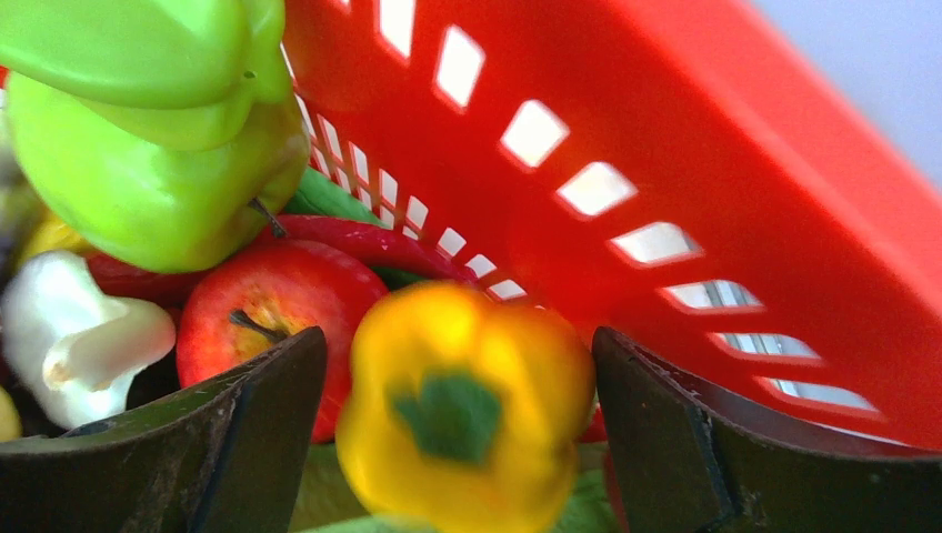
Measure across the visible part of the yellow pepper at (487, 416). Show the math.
True size: about 5.8 cm
Endpoints: (352, 386), (577, 437)
Size in pixels = sqrt((577 - 352)^2 + (437 - 386)^2) = 231 px
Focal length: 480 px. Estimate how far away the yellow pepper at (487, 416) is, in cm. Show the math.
Depth = focal length * true size / size in pixels = 480 * 5.8 / 231 = 12.1 cm
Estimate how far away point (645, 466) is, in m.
0.105
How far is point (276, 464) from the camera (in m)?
0.108
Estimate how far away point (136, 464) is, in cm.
6.2
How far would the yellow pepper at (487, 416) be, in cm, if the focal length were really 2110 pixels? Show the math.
Depth = focal length * true size / size in pixels = 2110 * 5.8 / 231 = 53.0 cm
